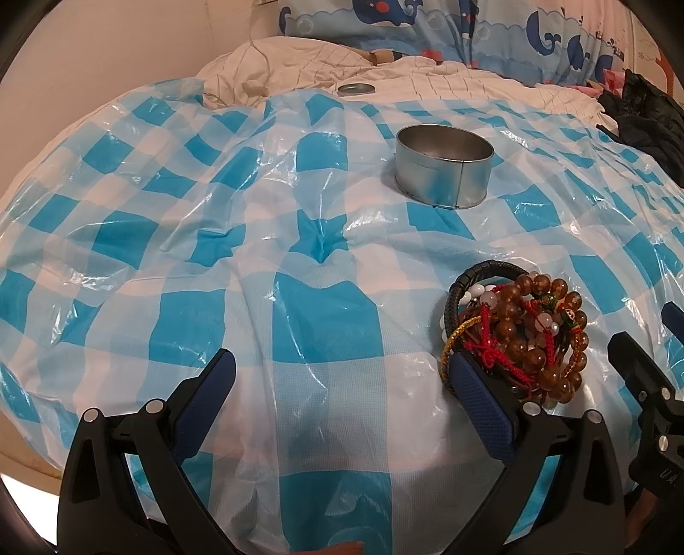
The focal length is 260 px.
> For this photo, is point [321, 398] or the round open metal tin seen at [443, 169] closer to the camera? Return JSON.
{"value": "point [321, 398]"}
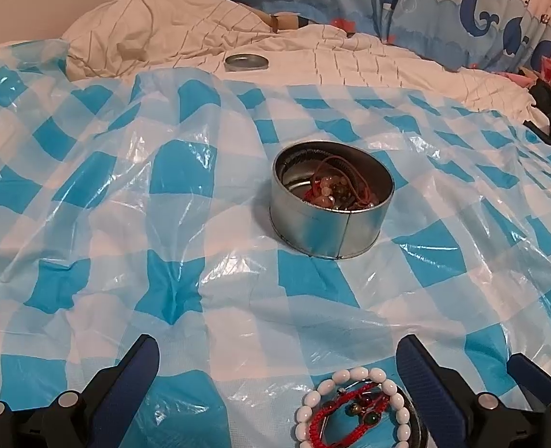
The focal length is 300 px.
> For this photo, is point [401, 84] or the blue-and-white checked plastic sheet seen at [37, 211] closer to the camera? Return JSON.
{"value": "blue-and-white checked plastic sheet seen at [37, 211]"}
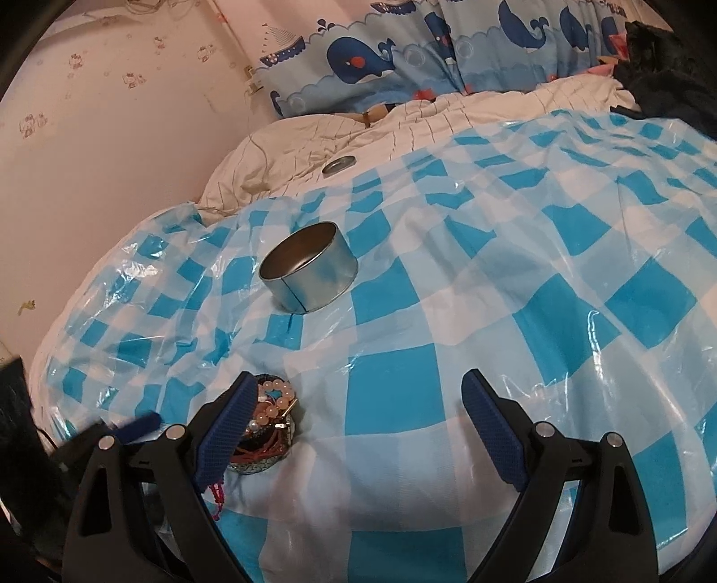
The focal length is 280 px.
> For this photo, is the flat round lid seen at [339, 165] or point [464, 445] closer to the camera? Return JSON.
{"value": "point [464, 445]"}
